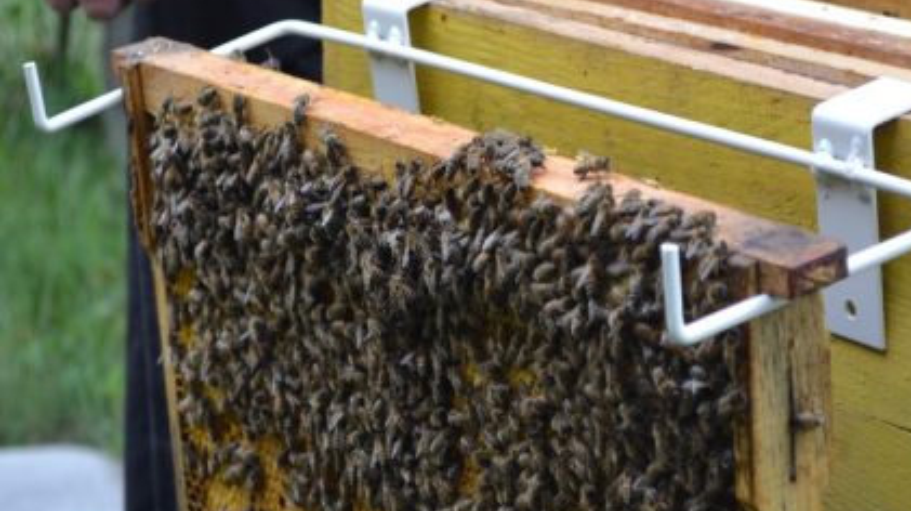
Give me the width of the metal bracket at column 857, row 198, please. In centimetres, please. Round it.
~3 cm

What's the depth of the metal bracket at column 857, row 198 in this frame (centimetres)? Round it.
~165 cm

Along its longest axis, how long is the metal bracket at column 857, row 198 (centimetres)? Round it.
~13 cm

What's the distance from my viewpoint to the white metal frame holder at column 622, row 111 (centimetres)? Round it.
~168 cm

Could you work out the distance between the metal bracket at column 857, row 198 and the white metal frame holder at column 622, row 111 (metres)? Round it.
~0.13 m

